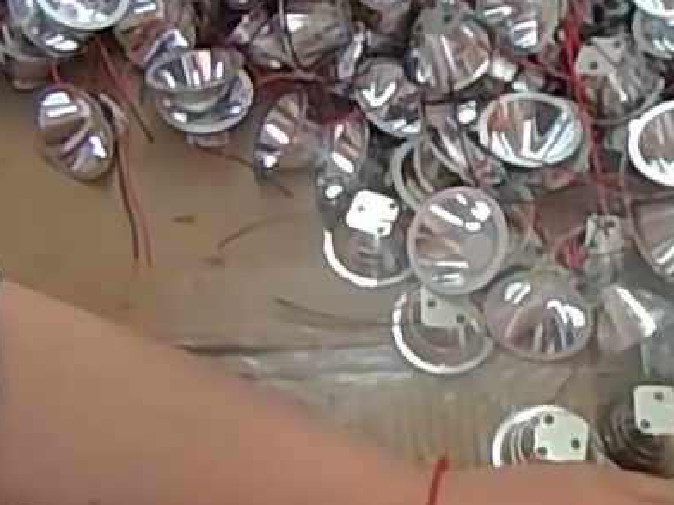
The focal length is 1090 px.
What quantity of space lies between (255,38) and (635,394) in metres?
0.229

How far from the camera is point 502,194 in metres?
0.455

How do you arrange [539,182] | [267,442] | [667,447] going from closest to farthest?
[267,442] → [667,447] → [539,182]

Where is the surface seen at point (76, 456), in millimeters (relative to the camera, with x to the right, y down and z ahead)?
(-88, 69, 371)

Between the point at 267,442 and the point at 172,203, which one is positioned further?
the point at 172,203

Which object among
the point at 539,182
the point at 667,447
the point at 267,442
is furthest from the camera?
the point at 539,182

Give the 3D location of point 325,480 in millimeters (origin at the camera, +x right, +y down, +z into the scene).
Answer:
(-4, 80, 385)

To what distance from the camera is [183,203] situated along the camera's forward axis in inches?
19.03

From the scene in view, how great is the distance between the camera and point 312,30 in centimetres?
47.0

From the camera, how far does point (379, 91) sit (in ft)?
1.612

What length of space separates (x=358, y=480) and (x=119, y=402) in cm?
8.8

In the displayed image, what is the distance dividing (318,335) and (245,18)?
5.91 inches

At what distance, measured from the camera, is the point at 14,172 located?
0.479 meters

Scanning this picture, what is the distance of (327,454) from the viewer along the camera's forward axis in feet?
1.271

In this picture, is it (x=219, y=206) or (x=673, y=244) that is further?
(x=219, y=206)

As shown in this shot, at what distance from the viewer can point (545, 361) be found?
1.476ft

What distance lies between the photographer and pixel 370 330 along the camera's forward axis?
46.0 cm

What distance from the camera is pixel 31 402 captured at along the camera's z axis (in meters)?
0.364

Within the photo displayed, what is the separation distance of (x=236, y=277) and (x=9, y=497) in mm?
138

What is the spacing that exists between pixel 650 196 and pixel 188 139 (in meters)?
0.202

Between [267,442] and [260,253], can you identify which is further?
[260,253]

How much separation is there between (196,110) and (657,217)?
202 millimetres

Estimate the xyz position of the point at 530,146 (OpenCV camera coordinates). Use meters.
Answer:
(0.082, -0.045, 0.465)
